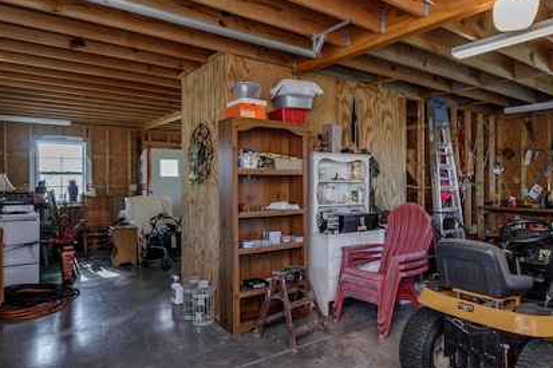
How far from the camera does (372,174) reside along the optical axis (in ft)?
16.8

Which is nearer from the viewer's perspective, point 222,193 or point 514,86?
point 222,193

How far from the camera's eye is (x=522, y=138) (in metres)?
6.43

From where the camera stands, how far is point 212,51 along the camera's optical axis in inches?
170

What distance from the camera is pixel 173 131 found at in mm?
10430

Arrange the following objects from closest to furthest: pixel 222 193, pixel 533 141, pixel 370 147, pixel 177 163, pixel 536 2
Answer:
1. pixel 536 2
2. pixel 222 193
3. pixel 370 147
4. pixel 533 141
5. pixel 177 163

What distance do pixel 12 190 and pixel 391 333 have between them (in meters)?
7.01

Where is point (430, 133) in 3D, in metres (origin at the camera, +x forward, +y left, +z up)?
(5.77, -2.33, 0.76)

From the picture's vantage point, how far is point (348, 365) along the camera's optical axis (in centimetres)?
290

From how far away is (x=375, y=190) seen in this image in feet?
17.4

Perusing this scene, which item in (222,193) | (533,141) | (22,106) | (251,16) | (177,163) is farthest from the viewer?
(177,163)

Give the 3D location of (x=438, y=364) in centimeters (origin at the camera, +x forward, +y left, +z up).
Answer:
(255, -109, -122)

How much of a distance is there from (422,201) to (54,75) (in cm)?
519

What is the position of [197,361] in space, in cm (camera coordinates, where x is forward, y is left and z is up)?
(316, 58, -136)

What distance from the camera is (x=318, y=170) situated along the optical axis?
439 centimetres

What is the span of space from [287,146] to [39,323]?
2982 millimetres

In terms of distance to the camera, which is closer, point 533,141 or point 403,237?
point 403,237

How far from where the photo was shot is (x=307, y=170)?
4.26 meters

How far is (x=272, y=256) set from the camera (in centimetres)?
426

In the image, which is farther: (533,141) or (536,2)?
(533,141)

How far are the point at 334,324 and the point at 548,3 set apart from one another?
339cm

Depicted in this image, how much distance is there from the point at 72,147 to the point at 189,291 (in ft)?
21.9

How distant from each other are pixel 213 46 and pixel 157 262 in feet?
14.2
